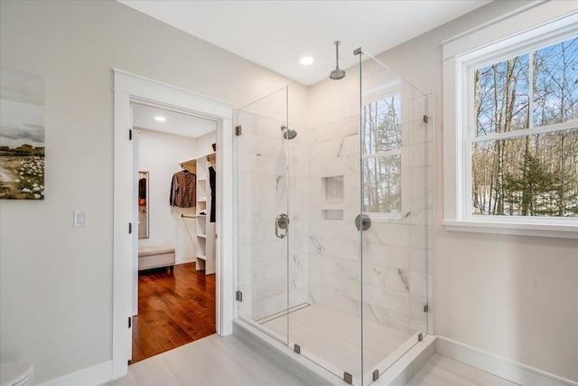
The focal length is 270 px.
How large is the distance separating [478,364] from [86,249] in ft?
9.64

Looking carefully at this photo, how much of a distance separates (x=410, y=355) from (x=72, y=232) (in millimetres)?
2497

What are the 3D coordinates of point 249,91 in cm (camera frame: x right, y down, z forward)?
(-41, -105, 282)

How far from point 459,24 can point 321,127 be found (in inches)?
58.0

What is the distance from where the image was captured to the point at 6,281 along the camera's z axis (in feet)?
5.24

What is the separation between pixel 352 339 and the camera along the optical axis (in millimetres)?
2223

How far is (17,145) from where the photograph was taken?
5.32ft

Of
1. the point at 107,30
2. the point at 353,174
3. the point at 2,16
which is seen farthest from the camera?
the point at 353,174

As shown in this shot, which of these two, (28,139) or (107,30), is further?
(107,30)

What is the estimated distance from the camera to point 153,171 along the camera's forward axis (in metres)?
5.26

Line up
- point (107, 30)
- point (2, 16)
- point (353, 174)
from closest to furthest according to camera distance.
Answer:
point (2, 16) < point (107, 30) < point (353, 174)

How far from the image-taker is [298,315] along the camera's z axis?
2.71 m

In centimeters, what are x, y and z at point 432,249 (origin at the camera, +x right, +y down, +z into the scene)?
(121, 48, 230)

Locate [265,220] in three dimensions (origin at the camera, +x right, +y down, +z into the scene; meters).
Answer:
(-0.23, 0.27, 2.72)

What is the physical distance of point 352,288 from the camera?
2.63 m

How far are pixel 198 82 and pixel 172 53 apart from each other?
29 cm

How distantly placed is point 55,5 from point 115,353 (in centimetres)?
237

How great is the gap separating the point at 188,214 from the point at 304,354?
4.28 m

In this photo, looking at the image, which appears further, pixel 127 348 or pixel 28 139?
pixel 127 348

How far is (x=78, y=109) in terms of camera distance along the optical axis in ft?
6.03

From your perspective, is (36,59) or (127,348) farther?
(127,348)

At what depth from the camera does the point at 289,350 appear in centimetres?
205

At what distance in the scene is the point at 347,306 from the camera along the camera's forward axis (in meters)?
2.67
